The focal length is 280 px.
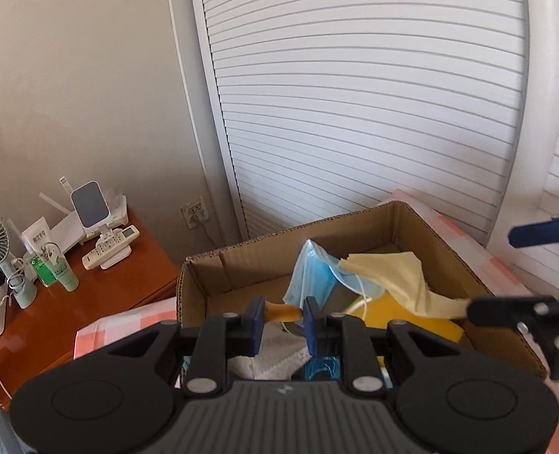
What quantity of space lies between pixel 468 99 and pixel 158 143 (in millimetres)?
746

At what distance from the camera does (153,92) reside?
65.4cm

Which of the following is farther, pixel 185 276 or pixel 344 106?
pixel 344 106

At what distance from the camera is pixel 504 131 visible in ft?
0.873

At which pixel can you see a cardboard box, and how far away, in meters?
(401, 223), 0.310 meters

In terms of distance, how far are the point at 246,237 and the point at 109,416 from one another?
100.1cm

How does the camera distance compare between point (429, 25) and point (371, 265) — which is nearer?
point (371, 265)

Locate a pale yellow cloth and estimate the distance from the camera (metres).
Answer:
(401, 276), 0.203 metres

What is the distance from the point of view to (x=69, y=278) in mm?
420

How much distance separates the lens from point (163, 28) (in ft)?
1.908

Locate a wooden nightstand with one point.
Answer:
(72, 296)

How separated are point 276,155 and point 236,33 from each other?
321mm

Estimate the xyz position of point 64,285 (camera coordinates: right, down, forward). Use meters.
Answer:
(-0.416, 0.110, 0.421)

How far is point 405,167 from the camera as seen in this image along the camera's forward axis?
1.398 ft

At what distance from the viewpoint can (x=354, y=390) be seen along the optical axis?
0.057 meters

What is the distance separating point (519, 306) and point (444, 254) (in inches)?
6.04

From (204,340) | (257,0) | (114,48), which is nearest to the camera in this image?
(204,340)

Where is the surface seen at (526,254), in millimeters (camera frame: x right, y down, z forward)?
(342, 36, 278)

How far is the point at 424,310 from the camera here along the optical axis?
0.192m

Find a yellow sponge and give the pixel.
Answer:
(413,318)

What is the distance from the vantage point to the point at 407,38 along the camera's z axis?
302mm

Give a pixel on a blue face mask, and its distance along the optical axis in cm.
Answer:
(311, 276), 25.9 cm
